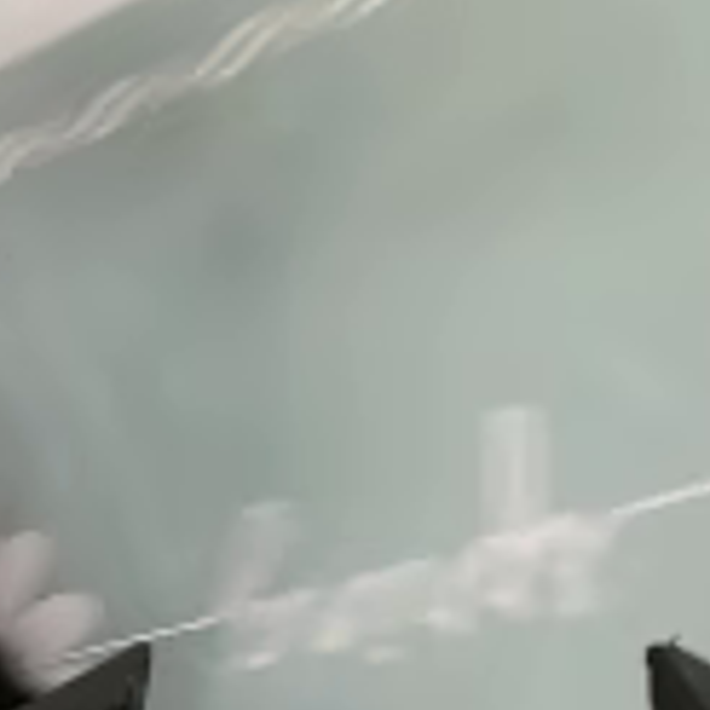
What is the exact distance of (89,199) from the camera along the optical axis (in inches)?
12.41

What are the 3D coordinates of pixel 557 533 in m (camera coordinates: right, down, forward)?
(0.044, 0.039, 0.288)

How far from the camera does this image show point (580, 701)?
0.292 metres

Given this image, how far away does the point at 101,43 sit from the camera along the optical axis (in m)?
0.307

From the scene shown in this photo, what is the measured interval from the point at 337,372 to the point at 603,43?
0.299 feet

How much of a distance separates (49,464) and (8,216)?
0.062m

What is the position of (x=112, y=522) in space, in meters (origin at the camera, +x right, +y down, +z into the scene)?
(-0.060, 0.042, 0.330)

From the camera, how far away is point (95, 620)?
0.338m

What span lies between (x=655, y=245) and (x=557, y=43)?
46 millimetres

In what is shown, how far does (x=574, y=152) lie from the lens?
0.273 meters

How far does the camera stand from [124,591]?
0.333 meters

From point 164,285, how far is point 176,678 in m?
0.100

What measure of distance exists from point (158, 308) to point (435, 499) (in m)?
0.079

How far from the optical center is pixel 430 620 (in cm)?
30.2

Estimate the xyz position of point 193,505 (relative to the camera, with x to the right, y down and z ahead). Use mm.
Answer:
(-39, 36, 320)

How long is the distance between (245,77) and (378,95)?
0.031 metres

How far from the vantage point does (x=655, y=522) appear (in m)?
0.279

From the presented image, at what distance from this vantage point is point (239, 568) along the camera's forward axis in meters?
0.319
